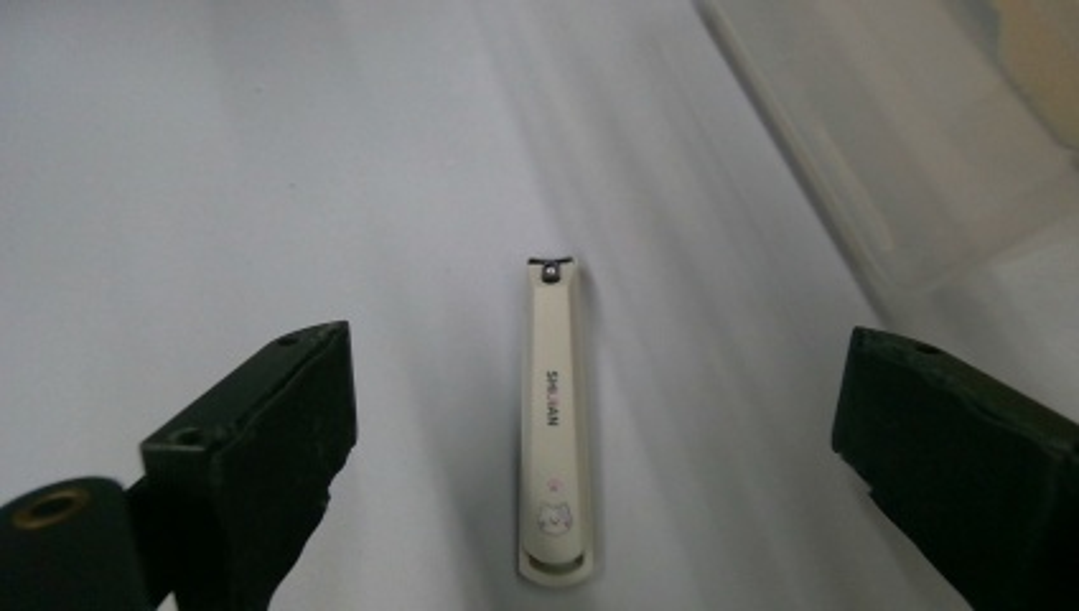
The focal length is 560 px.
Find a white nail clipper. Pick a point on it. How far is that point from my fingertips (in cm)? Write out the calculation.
Where the fingertips would meet: pixel (582, 337), depth ≈ 11.2 cm
White nail clipper: pixel (556, 553), depth ≈ 11.2 cm
Forward = object depth - fingertip depth = 11.2 - 11.2 = 0.0 cm
Right of the fingertips ≈ -0.5 cm
Down from the fingertips ≈ 4.4 cm
Distance = √(forward² + right² + down²) = √(0.0² + (-0.5)² + 4.4²) = 4.4 cm
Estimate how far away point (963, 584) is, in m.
0.07
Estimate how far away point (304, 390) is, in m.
0.07
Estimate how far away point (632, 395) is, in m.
0.13
